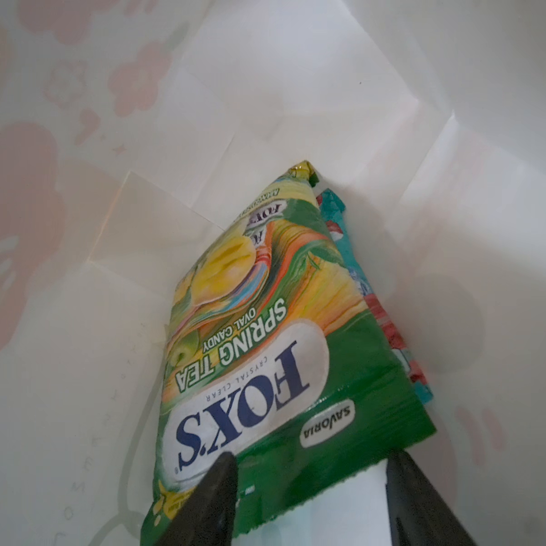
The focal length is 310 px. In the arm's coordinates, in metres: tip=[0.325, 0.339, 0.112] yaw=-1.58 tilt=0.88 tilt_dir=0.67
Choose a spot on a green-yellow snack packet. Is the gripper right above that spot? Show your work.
Green-yellow snack packet: pixel (264, 331)
Spot straight below the gripper: (326, 460)
Error right in the picture ~ -0.043 m
Error up in the picture ~ 0.043 m
Picture right, in the arm's axes = (cos(yaw), sin(yaw)) = (cos(-1.58), sin(-1.58)) = (-0.009, -1.000)
Picture up, in the arm's axes = (-sin(yaw), cos(yaw)) = (1.000, -0.009)
Move = error right * picture right + error up * picture up = -0.043 * (-0.009, -1.000) + 0.043 * (1.000, -0.009) = (0.043, 0.043) m
Target = tip + move = (0.325, 0.339) + (0.043, 0.043) = (0.368, 0.382) m
Length of the move = sqrt(0.043**2 + 0.043**2) = 0.061 m
Lined up (within 0.02 m)? 0.061 >= 0.02, so no
